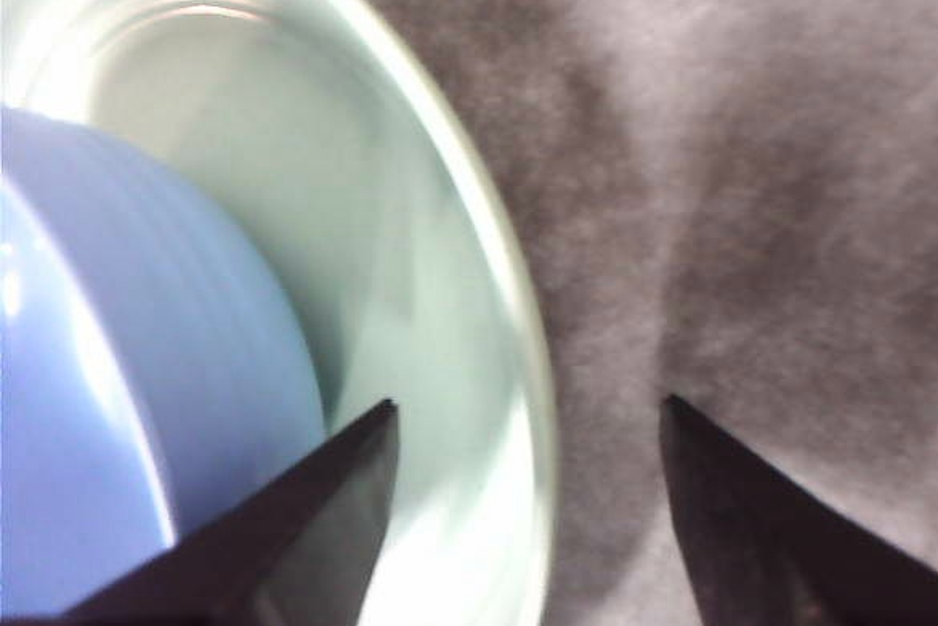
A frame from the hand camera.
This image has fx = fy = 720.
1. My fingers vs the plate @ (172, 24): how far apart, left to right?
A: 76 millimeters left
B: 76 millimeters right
A
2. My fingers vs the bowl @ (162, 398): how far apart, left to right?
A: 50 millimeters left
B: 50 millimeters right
A
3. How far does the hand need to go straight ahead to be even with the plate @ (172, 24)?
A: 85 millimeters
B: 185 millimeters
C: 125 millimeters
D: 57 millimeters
D
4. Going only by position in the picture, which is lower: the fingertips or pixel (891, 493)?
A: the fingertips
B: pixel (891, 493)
B
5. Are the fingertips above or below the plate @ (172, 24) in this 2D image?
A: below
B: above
A
